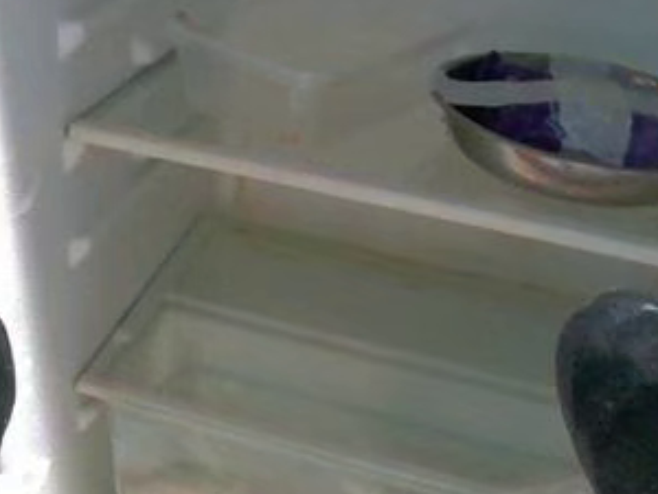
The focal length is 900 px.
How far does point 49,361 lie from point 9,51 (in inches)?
7.46

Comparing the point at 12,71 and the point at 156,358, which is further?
the point at 156,358

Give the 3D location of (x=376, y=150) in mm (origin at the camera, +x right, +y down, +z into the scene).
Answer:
(22, -50, 471)

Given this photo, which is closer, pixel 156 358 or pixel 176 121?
pixel 176 121

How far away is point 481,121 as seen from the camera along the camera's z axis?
1.553 ft

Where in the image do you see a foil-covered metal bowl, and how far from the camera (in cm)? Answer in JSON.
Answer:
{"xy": [586, 121], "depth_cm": 46.4}

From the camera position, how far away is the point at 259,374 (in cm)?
65.9

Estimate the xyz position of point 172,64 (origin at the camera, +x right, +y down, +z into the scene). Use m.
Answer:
(-0.099, -0.113, 0.550)

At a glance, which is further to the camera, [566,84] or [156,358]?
[156,358]

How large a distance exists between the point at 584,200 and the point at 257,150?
0.536 ft

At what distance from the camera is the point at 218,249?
2.347 feet

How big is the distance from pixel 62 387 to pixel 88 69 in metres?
0.193

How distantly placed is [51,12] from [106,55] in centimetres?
6.5

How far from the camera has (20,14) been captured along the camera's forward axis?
1.346 feet

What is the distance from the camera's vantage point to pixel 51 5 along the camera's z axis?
0.434 metres

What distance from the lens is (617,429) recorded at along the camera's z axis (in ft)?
0.301

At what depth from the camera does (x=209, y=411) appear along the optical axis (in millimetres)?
544

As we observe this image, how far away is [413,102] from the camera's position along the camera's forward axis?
48.8cm
